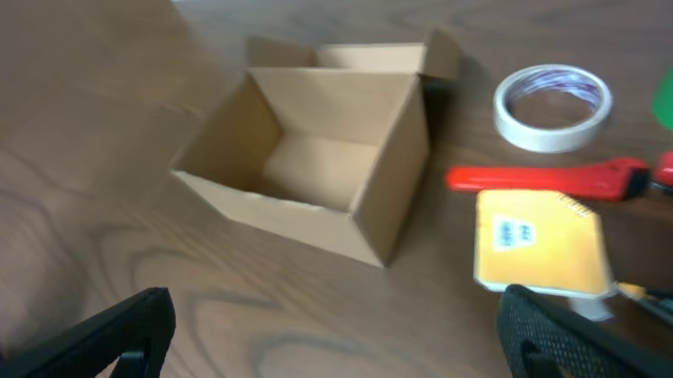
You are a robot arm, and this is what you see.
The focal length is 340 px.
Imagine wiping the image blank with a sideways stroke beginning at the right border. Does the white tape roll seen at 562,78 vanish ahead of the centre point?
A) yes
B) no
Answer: A
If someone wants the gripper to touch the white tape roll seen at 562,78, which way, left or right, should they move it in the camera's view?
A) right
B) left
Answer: A
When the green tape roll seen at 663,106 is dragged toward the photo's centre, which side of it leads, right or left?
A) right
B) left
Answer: B
